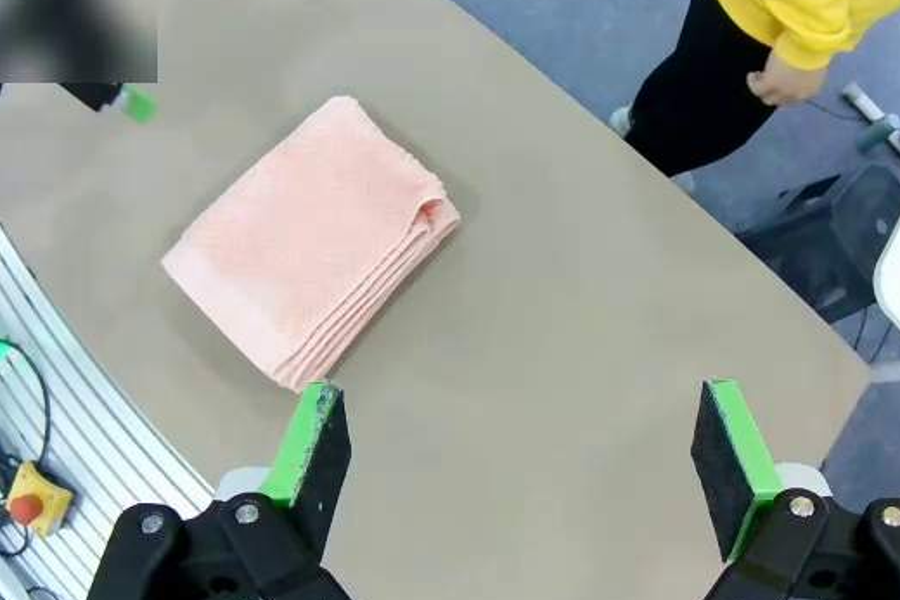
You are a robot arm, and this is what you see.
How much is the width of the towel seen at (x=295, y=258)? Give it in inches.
~10.0 inches
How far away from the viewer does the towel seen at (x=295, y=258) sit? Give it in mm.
~602 millimetres
